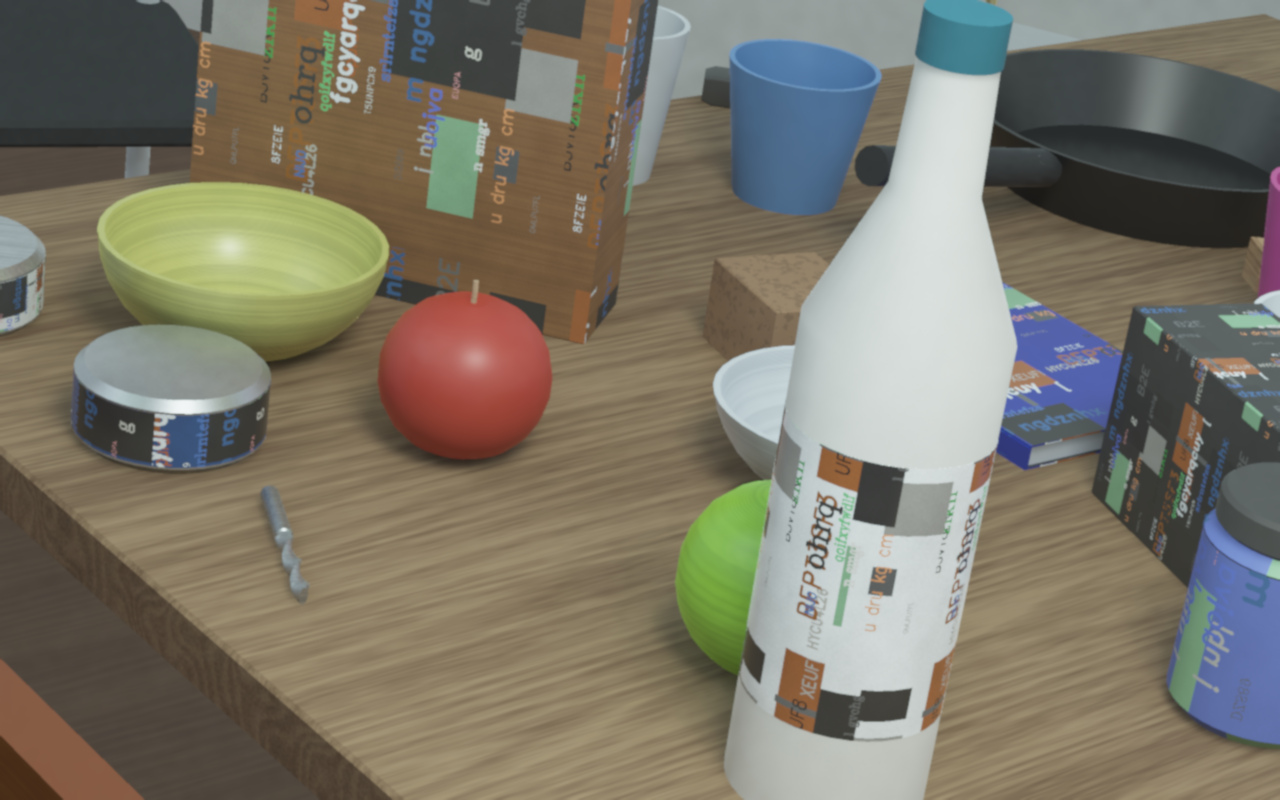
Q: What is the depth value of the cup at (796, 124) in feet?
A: Looks like 5.1 ft.
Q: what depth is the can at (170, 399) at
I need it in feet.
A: Maybe 3.9 ft.
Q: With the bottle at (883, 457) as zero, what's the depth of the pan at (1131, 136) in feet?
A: Just about 2.7 ft.
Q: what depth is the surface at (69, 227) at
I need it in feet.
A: The depth is 4.7 ft.
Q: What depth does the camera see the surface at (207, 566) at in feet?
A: It's about 3.8 ft away.
